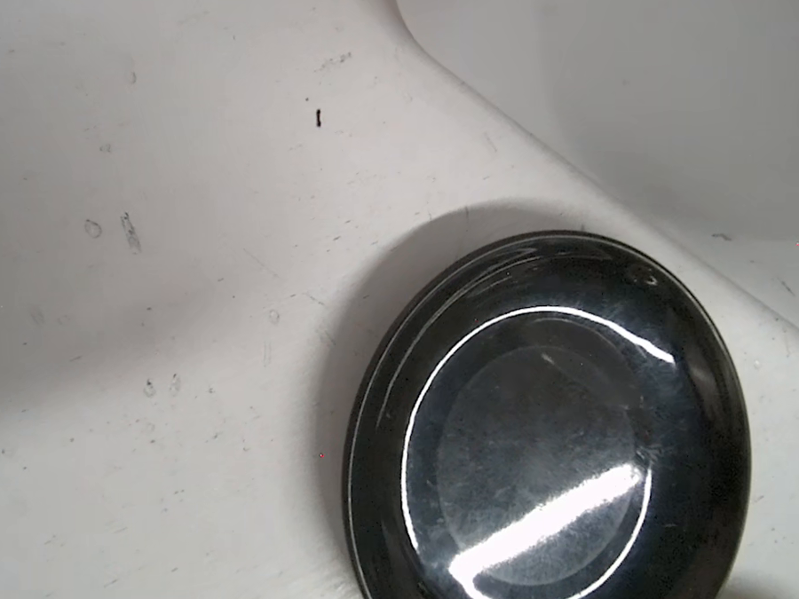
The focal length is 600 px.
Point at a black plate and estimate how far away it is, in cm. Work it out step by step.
Location: (547, 462)
Edges: (354, 563), (736, 378)
Apparent size = √((736 − 354)² + (563 − 378)²) = 424 px
True size ≈ 14.8 cm
Distance = focal length × true size / apparent size = 600 × 14.8 / 424 = 20.9 cm
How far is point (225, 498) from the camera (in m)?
0.188
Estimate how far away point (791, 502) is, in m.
0.242
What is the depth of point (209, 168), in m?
0.188
